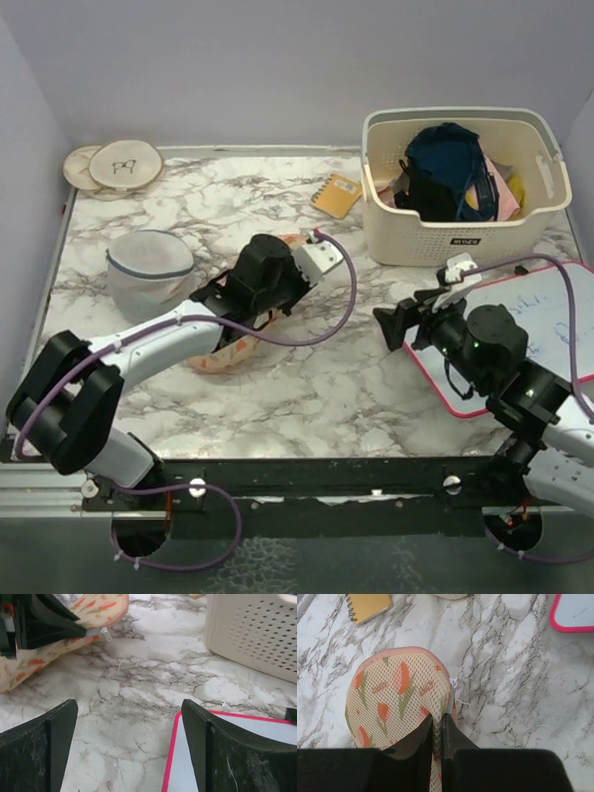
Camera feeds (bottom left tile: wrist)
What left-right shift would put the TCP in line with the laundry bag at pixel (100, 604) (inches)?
1.9 left
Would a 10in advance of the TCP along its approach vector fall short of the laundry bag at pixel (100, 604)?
nope
